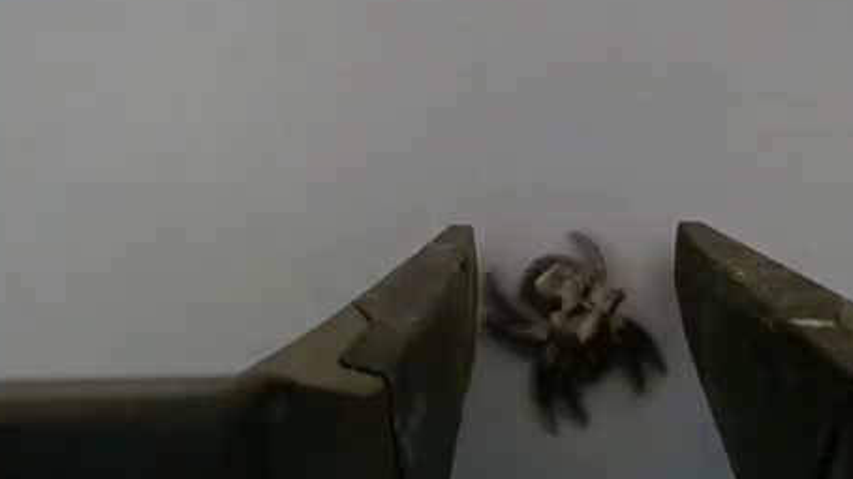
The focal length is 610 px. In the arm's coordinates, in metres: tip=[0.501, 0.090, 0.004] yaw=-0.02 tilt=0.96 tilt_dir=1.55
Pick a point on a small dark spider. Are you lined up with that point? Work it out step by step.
Small dark spider: pixel (568, 325)
Spot straight below the gripper: (574, 268)
Offset right in the image ≈ -0.002 m
Offset up in the image ≈ -0.010 m
Image right, in the arm's axes = (cos(yaw), sin(yaw)) = (cos(-0.02), sin(-0.02)) = (1.000, -0.020)
Image up, in the arm's axes = (-sin(yaw), cos(yaw)) = (0.020, 1.000)
Move = offset right × image right + offset up × image up = -0.002 × (1.000, -0.020) + (-0.010) × (0.020, 1.000) = (-0.002, -0.010) m
Goal = tip + move = (0.501, 0.090) + (-0.002, -0.010) = (0.499, 0.080) m
Length of the move = √((-0.002)² + (-0.010)²) = 0.010 m
Lined up (within 0.02 m)? 0.010 < 0.02, so yes
